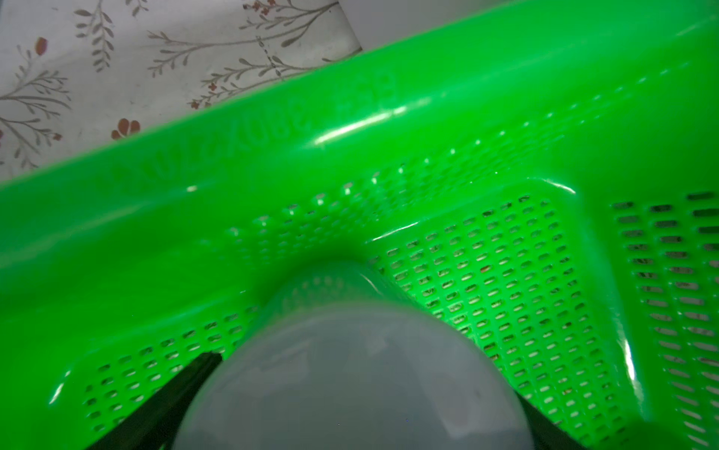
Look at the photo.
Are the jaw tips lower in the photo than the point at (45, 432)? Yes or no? no
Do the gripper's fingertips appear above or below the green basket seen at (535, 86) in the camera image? below
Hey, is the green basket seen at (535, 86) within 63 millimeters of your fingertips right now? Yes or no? no
